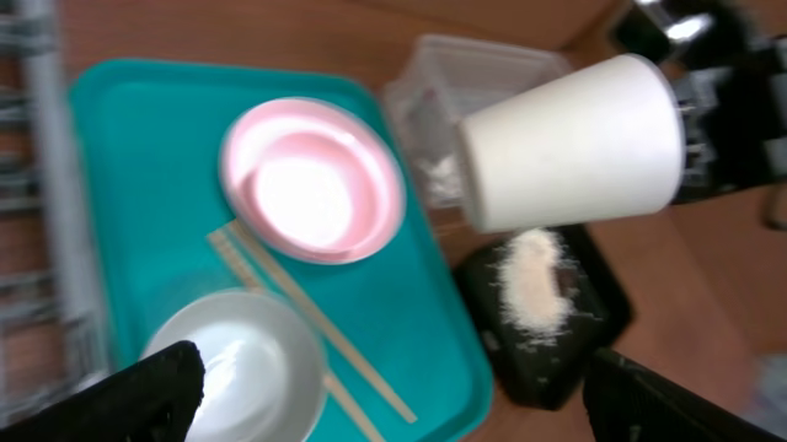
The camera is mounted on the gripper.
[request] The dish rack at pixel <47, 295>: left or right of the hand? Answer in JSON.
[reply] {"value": "left"}
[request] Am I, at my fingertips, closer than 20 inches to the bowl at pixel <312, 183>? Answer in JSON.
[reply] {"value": true}
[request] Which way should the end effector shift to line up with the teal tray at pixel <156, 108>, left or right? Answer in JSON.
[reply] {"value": "left"}
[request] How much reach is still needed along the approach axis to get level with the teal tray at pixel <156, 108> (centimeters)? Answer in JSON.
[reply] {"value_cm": 29.4}
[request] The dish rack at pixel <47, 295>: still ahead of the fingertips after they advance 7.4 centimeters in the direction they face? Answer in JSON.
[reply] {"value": true}
